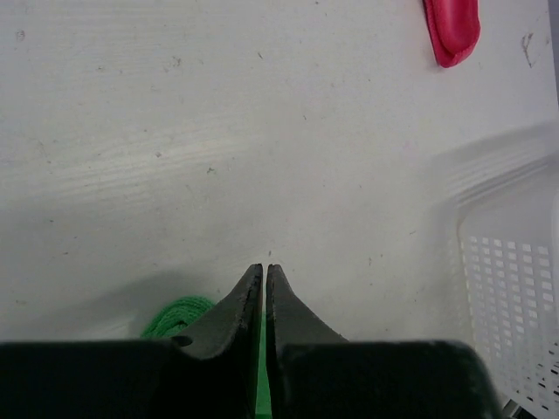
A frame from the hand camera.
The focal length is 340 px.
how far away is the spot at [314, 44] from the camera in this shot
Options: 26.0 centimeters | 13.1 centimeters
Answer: 26.0 centimeters
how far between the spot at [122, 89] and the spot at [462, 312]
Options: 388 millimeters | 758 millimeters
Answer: 388 millimeters
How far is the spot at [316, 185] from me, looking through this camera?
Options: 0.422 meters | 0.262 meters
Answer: 0.262 meters
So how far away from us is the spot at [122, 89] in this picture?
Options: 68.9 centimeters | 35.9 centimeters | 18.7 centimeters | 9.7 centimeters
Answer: 18.7 centimeters
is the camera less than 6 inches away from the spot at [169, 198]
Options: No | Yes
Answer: No
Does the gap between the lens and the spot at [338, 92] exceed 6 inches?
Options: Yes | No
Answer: Yes
